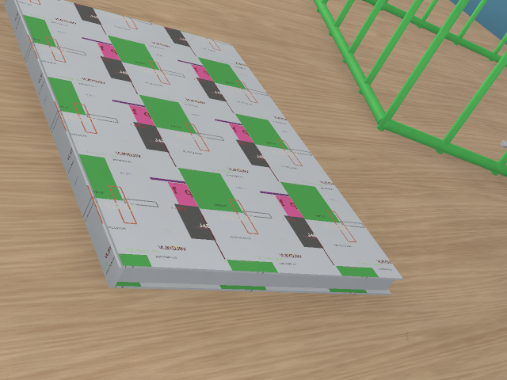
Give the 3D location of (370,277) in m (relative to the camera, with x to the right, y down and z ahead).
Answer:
(0.049, 0.037, 0.316)

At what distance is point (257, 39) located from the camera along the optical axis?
0.520 m

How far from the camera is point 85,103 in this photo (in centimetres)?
32.0

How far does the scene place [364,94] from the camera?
0.517 m

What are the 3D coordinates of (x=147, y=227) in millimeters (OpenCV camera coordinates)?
(-38, 14, 271)

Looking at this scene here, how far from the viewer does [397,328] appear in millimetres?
314

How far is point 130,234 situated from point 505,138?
429 millimetres

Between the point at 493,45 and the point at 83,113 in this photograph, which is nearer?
the point at 83,113

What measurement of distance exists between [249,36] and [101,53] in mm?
171

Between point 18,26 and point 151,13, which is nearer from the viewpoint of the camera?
point 18,26

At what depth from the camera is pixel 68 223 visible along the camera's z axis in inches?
10.60

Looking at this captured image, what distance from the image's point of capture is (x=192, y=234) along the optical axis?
0.919 feet

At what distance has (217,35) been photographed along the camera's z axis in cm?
49.0

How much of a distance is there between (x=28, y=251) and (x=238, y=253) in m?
0.078

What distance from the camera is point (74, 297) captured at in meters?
0.241

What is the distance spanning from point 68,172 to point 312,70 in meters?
0.269

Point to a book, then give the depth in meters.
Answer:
[187,161], 0.321 meters

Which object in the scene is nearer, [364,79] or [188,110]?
[188,110]
